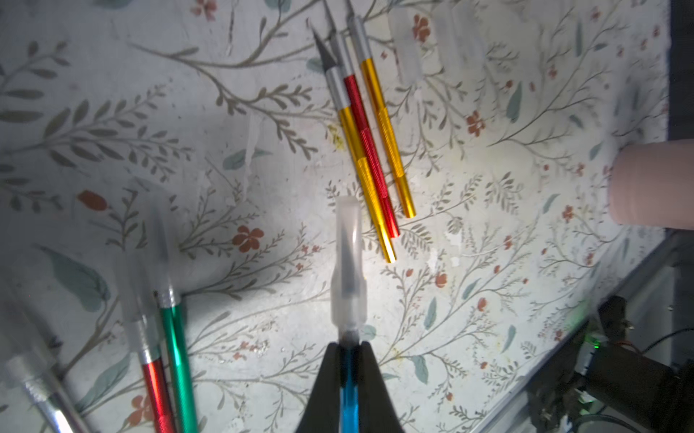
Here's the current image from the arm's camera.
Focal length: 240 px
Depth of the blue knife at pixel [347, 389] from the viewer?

7.9 centimeters

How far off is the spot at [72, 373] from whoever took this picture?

10.0 centimeters

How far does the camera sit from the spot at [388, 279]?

16.3 centimeters

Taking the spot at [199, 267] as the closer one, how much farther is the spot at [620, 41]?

14.3 centimeters

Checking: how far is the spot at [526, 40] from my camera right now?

19.8 centimeters

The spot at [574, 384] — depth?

26.8 centimeters

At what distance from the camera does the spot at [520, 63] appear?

19.8 centimeters

